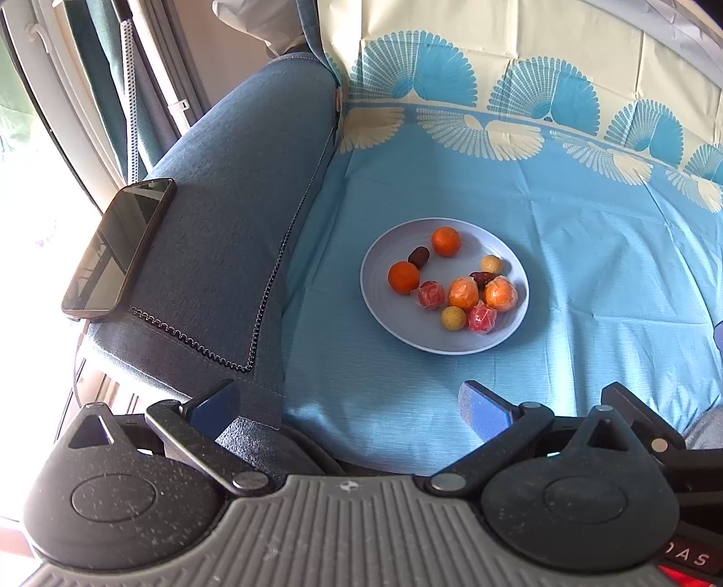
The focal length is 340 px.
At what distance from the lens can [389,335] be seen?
35.1 cm

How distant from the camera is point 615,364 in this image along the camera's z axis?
0.299 meters

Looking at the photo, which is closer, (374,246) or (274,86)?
(374,246)

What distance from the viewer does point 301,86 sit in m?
0.484

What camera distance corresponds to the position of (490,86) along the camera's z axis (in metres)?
0.534

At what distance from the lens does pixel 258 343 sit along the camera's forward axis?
1.026ft

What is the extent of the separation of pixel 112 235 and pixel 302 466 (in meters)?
0.272

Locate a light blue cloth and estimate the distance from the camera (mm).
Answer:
[587,270], 377 mm

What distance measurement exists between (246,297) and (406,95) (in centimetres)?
53.1

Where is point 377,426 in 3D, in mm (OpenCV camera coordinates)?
(23, 120, 305)

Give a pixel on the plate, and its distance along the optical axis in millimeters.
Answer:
[384,296], 372 millimeters

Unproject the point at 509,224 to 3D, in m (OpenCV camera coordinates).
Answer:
(0.226, -0.110, 0.439)

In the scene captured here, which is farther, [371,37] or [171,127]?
[171,127]

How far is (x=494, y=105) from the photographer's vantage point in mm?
563

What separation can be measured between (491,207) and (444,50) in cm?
34.8

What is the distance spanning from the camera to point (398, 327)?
347 millimetres

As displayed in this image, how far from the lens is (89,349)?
206 mm

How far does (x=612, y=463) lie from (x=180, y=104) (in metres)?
0.876

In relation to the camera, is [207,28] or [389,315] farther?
[207,28]
